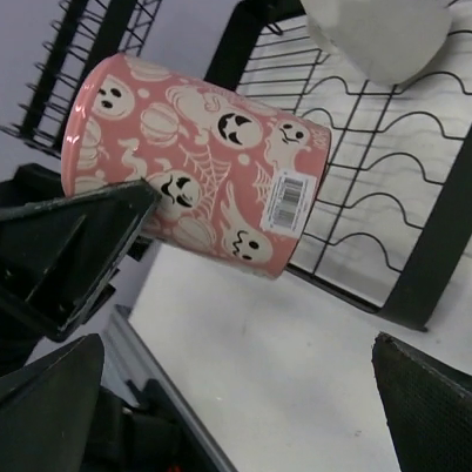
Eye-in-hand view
Query: Switching this landscape shot to portrait by rotating it 90 degrees to the right, is the pink cup at (236, 164) above or below the white cup at (388, 34)?
Result: above
Query: Taking image rows numbered from the top, is the row of the white cup at (388, 34) minus the row of the pink cup at (236, 164) positive or negative?
Result: negative
Query: Would the pink cup at (236, 164) need a longer hook than the white cup at (388, 34) to pull it in to the camera?
Result: no
Query: Which sits closer to the frame's right border: the white cup at (388, 34) or the pink cup at (236, 164)?
Result: the white cup
Query: If the pink cup at (236, 164) is ranked as more distant from the camera than the white cup at (388, 34), is that ranking wrong or correct?
Result: wrong
